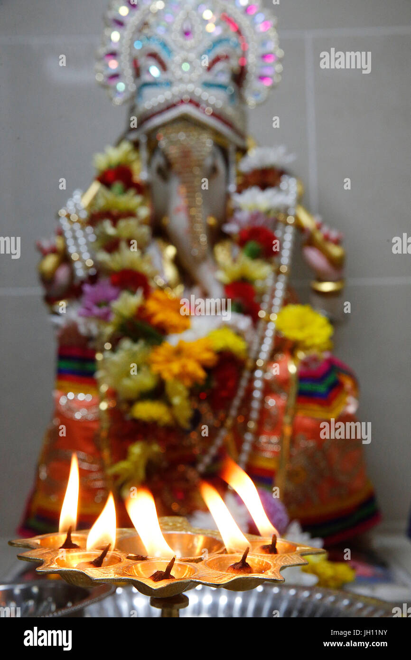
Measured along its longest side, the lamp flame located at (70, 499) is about 0.045 meters.
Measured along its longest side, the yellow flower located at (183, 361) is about 0.066 meters.
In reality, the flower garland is 0.189 meters wide.
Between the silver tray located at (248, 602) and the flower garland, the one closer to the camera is the silver tray.
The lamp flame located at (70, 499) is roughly 0.008 meters across.
